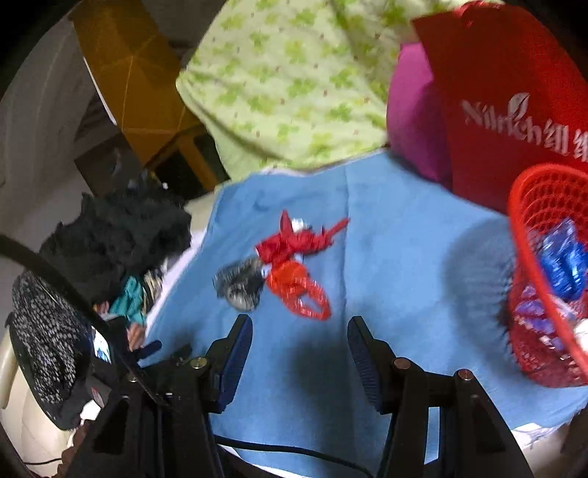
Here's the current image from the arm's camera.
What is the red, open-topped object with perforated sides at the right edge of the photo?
A plastic basket
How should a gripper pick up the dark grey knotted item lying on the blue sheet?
Pinch it gently by the knot
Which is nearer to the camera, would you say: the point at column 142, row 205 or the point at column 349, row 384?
point at column 349, row 384
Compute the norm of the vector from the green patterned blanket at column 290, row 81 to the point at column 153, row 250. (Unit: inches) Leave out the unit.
36.0
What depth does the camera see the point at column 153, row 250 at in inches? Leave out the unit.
27.5
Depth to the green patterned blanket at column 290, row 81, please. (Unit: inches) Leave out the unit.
31.0
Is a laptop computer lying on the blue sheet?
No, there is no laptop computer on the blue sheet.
